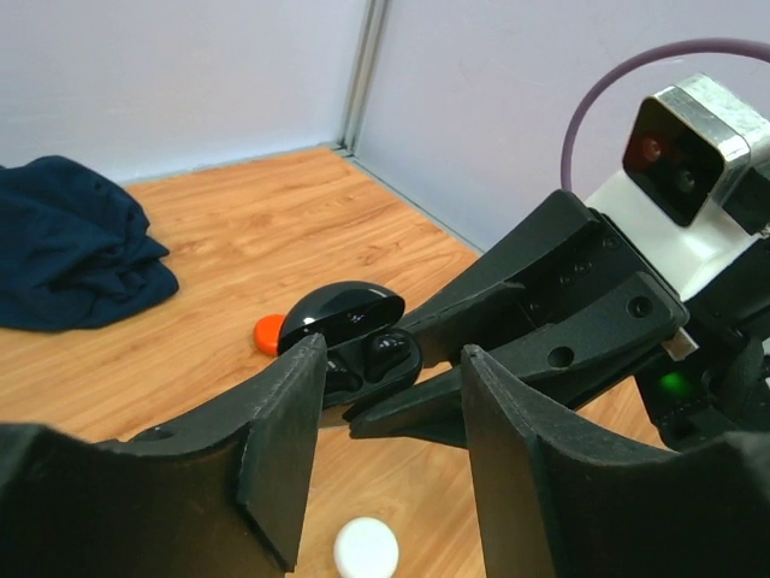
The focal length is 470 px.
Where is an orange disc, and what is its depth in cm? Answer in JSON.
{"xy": [267, 334], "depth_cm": 47.6}
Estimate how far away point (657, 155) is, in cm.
17.8
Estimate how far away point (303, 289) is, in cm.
56.7
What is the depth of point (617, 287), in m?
0.19
